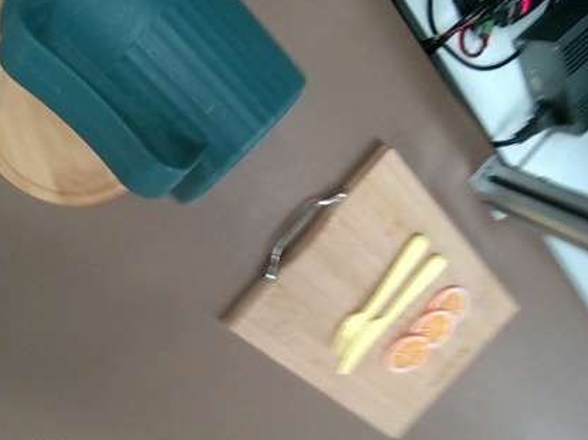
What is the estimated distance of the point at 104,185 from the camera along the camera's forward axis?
0.44 m

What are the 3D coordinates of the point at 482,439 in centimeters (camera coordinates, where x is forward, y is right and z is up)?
(83.7, 29.1, -33.9)

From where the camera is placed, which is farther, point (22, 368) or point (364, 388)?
point (364, 388)

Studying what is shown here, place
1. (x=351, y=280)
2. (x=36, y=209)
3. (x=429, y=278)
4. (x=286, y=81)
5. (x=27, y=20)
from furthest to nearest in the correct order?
1. (x=429, y=278)
2. (x=351, y=280)
3. (x=36, y=209)
4. (x=286, y=81)
5. (x=27, y=20)

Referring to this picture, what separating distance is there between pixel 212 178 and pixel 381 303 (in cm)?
43.2

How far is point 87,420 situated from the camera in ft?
1.70

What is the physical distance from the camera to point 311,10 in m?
0.48

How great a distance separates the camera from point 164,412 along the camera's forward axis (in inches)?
21.96

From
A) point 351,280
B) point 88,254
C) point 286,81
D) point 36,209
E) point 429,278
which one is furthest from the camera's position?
point 429,278

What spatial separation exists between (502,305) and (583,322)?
0.711 feet

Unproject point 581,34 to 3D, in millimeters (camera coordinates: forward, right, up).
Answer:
(559, 276, 177)

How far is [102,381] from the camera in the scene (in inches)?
20.21

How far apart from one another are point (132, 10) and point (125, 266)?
0.34m

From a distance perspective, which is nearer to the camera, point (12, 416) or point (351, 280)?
point (12, 416)

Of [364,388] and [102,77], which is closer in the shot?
[102,77]

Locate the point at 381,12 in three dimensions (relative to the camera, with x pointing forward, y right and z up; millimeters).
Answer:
(512, 77, 184)

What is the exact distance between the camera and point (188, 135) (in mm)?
196

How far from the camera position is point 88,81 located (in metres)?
0.19

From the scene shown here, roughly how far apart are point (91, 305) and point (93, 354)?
5.2cm

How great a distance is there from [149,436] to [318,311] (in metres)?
0.22

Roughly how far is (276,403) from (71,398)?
231 millimetres

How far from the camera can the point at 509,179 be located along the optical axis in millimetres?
613

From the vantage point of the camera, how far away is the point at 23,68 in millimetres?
184
